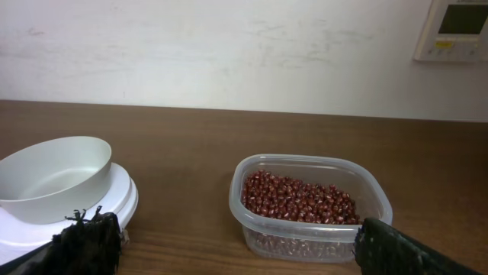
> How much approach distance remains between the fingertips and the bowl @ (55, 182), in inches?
7.3 inches.
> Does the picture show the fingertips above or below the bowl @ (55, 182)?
Below.
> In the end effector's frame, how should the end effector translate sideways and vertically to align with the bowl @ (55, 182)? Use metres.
0.238 metres to the left, 0.111 metres down.
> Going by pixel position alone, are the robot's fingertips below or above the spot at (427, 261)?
Above.
